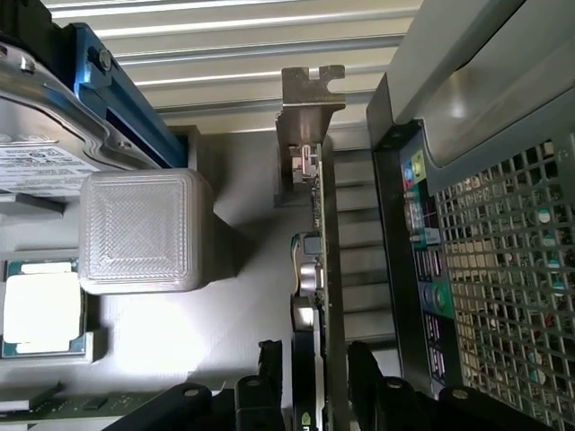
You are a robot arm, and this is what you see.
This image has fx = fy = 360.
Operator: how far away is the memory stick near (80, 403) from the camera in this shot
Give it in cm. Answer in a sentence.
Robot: It's about 19.7 centimetres away.
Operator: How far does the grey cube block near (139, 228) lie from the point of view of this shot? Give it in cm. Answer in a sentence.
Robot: Its depth is about 8.0 centimetres.
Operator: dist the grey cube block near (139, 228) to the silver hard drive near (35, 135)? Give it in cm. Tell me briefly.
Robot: 6.2 centimetres
